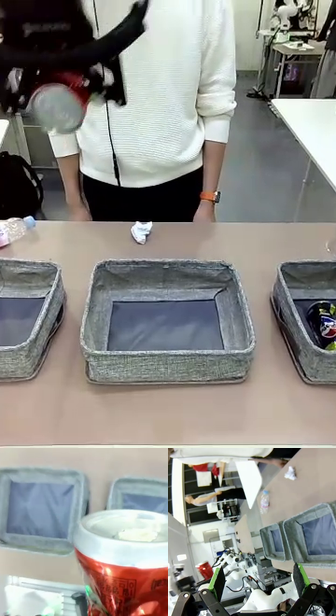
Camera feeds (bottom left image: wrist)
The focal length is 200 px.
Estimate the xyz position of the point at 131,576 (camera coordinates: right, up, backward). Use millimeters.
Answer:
(18, -17, -74)

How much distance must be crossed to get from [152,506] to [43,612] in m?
0.549

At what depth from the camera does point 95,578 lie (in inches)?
3.24

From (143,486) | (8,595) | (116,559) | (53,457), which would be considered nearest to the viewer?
(116,559)

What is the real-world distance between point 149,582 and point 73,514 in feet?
1.631

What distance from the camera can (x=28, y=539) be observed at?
59.4 cm

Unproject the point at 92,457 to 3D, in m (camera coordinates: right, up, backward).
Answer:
(0.020, 0.213, -0.545)

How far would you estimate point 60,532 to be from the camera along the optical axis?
1.888ft

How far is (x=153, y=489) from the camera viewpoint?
0.514 m

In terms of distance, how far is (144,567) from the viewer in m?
0.072

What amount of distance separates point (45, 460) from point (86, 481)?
0.164 metres

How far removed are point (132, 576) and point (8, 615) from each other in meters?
0.641

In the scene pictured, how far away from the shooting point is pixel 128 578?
75mm

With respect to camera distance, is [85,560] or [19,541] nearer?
[85,560]

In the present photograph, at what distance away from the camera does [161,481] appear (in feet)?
1.428

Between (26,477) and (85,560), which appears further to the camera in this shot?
(26,477)

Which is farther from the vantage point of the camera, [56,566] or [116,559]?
[56,566]

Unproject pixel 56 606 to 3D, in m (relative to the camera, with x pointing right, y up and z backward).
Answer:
(-0.118, -0.295, -0.750)

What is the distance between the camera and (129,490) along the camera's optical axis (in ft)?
1.731

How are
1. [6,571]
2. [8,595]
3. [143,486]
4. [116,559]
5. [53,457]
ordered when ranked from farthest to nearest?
[8,595] → [6,571] → [53,457] → [143,486] → [116,559]

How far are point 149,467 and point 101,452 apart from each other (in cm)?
14.4

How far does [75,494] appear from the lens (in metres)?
0.555

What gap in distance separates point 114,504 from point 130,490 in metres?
0.060
